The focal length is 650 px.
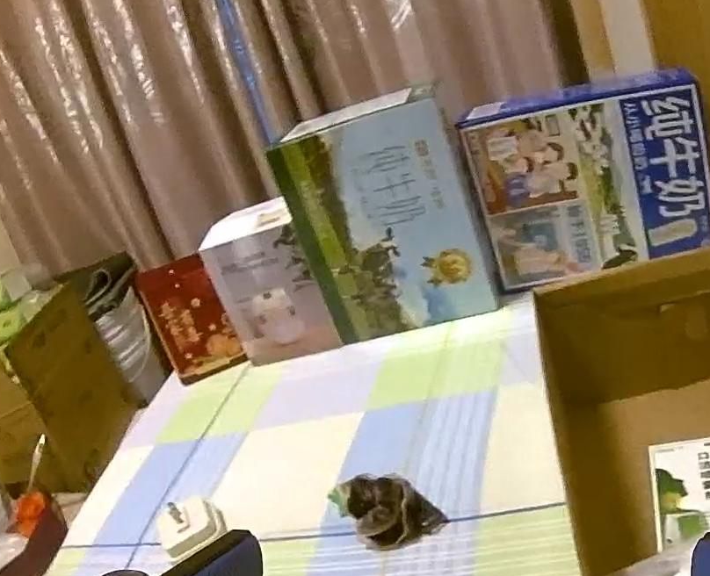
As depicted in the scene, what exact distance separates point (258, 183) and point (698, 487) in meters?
1.56

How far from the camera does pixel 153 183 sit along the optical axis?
1.84 meters

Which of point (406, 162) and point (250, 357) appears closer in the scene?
point (406, 162)

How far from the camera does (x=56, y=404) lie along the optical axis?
1399 millimetres

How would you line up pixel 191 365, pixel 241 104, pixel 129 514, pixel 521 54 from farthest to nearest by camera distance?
1. pixel 241 104
2. pixel 521 54
3. pixel 191 365
4. pixel 129 514

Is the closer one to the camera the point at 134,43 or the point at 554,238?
the point at 554,238

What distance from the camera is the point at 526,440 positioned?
566 mm

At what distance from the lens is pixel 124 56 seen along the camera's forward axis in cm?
170.6

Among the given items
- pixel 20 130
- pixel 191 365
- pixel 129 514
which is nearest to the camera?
pixel 129 514

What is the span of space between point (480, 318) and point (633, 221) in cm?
22.1

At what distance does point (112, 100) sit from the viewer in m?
1.78

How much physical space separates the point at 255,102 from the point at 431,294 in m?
1.07

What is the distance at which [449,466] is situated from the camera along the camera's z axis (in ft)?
1.88

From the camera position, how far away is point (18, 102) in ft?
6.11

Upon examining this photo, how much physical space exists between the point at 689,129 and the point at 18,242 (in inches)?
81.03

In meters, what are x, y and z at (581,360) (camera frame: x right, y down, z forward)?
(0.196, 0.061, 0.546)

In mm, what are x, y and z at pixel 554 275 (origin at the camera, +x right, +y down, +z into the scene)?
(246, -18, 792)

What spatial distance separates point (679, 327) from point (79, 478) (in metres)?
1.33

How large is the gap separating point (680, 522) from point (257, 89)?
60.28 inches

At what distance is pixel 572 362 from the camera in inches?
21.55

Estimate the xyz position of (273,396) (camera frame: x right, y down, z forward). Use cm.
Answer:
(-10.2, 13.2, 80.7)

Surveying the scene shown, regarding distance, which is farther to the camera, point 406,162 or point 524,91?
point 524,91

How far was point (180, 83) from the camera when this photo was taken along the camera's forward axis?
173.0 cm
